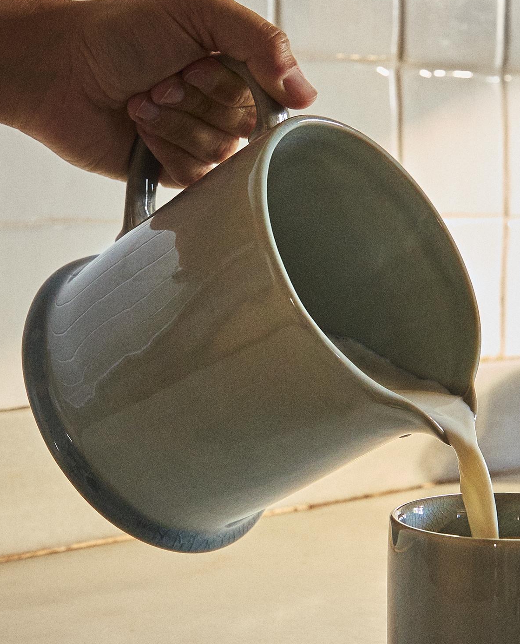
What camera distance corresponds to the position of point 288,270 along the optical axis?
53cm

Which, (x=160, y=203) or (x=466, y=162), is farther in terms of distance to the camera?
(x=466, y=162)

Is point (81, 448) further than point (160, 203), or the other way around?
point (160, 203)

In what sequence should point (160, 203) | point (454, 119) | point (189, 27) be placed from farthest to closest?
1. point (454, 119)
2. point (160, 203)
3. point (189, 27)

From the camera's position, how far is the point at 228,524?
1.62 ft

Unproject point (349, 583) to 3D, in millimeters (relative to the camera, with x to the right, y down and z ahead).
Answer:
(57, 169, 741)

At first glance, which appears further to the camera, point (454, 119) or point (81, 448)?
point (454, 119)

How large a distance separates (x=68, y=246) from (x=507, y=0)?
51 centimetres

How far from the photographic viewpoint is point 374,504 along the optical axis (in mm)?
971

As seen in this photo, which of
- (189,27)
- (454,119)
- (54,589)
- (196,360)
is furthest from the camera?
(454,119)

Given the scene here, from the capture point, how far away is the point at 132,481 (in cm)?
46

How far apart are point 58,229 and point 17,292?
0.06 m

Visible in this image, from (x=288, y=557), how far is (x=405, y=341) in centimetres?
34

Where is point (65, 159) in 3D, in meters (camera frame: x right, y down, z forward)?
(-0.11, -0.09, 0.69)

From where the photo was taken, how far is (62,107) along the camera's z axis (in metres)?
0.64

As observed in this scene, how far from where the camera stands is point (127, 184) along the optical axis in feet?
1.85

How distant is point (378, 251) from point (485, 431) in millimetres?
601

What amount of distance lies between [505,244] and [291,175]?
2.14 feet

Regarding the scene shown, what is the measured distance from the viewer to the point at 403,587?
0.46m

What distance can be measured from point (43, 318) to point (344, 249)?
14 centimetres

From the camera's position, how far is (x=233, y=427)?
0.41m

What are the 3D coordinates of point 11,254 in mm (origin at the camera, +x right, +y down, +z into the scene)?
(-173, -47, 822)

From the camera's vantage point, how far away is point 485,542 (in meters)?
0.43
